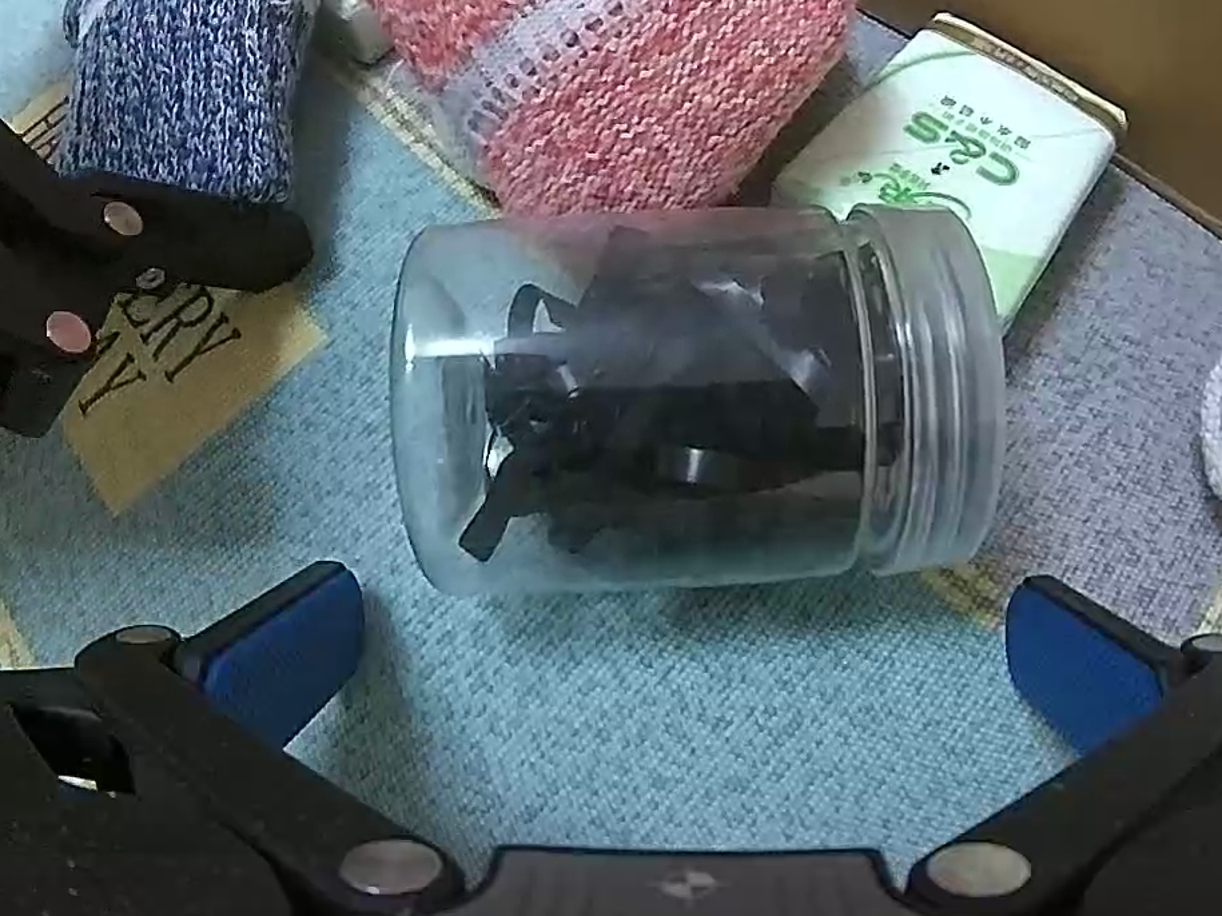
(1) Counting pixel rows from the top of the image, which of the jar or the green-white packet at [962, 123] has the higher row index?
Solution: The jar
(2) Making a collage where they overlap and the real depth order is kept, which of the jar or the green-white packet at [962, 123] goes behind?
Solution: The green-white packet
(3) Which side of the frame should the arm head for if it wants to avoid the green-white packet at [962, 123]: right or left?
Solution: Left
(4) With only the camera's flash as light, would the green-white packet at [962, 123] receive more flash light than the jar?
Solution: No
(5) Ranked by vertical place in the image, with rank 1 nearest the top edge, which of the jar or the green-white packet at [962, 123] has the lower-numbered rank?
Solution: The green-white packet
